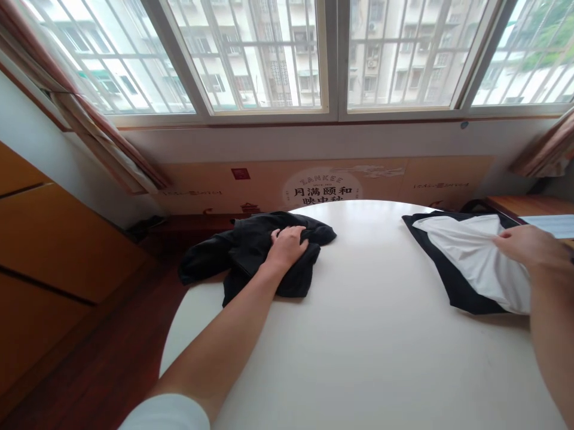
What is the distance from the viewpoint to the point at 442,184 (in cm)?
120.1

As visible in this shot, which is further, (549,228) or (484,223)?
(549,228)

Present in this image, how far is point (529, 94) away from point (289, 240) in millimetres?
2154

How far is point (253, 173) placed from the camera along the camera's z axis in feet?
4.49

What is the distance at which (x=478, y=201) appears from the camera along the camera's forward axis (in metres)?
1.10

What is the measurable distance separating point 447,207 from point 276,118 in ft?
5.09

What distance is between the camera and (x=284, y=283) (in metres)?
0.38

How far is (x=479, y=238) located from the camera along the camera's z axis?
1.125ft

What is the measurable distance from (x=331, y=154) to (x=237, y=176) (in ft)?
2.17

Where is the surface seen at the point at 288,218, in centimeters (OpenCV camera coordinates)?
(0.8, 1.4, 53.7)

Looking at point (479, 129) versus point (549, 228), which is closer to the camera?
point (549, 228)

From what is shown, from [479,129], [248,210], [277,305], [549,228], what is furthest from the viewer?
[248,210]

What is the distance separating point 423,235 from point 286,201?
1.15 m

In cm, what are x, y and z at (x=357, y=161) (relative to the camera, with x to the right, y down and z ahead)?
(46.5, -47.9, 120.6)

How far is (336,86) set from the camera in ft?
3.20

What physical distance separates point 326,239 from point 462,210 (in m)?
1.43

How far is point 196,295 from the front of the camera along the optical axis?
423 millimetres

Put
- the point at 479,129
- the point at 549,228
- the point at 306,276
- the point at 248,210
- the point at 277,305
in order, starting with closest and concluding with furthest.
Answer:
the point at 277,305, the point at 306,276, the point at 549,228, the point at 479,129, the point at 248,210

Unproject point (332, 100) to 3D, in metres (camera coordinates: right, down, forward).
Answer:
(0.252, -0.830, 1.018)

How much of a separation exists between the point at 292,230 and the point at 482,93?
6.480 feet

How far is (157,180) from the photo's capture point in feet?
4.91

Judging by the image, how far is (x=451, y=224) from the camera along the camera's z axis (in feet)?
1.35

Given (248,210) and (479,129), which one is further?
(248,210)
